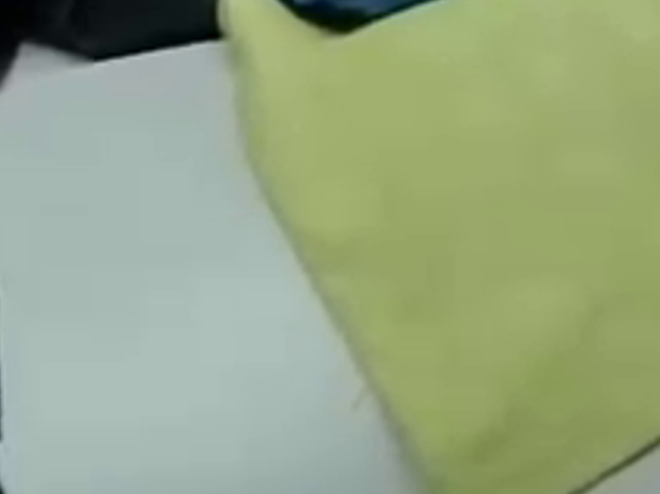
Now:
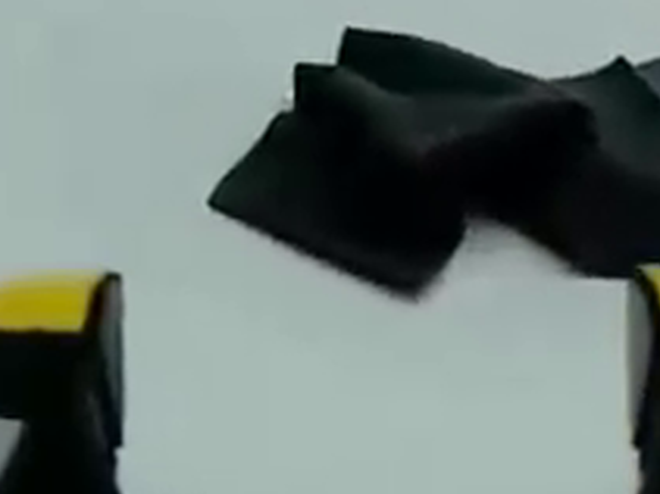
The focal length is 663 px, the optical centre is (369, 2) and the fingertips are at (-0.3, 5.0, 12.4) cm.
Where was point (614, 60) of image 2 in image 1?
out of view
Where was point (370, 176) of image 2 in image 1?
out of view
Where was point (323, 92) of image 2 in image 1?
out of view
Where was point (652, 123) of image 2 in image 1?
out of view
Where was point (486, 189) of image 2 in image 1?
[8, 19]
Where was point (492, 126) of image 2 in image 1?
out of view
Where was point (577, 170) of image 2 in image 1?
out of view
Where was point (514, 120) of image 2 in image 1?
out of view
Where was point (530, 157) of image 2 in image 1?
out of view
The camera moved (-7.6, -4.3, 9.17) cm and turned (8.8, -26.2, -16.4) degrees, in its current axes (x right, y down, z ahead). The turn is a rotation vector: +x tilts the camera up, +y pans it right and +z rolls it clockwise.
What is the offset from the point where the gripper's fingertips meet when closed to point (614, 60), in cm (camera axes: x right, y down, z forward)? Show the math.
Match in image 1: out of view, so can't triangulate
Depth ~ 31.7 cm
Right of the camera ~ 12.3 cm
Down from the camera ~ 2.9 cm
From the fingertips = (right, down, depth) - fingertips = (12.3, 2.9, 31.7) - (-0.3, 5.0, 12.4) = (12.6, -2.1, 19.3) cm
Between the fingers? no
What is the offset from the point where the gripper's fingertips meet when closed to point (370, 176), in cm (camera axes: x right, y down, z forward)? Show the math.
Match in image 1: out of view, so can't triangulate
Depth ~ 22.8 cm
Right of the camera = (x - centre x) * depth / focal length = (370 - 369) * 22.8 / 663 = 0.0 cm
Down from the camera = (y - centre y) * depth / focal length = (176 - 2) * 22.8 / 663 = 6.0 cm
From the fingertips = (right, down, depth) - fingertips = (0.0, 6.0, 22.8) - (-0.3, 5.0, 12.4) = (0.3, 1.0, 10.4) cm
Between the fingers? no
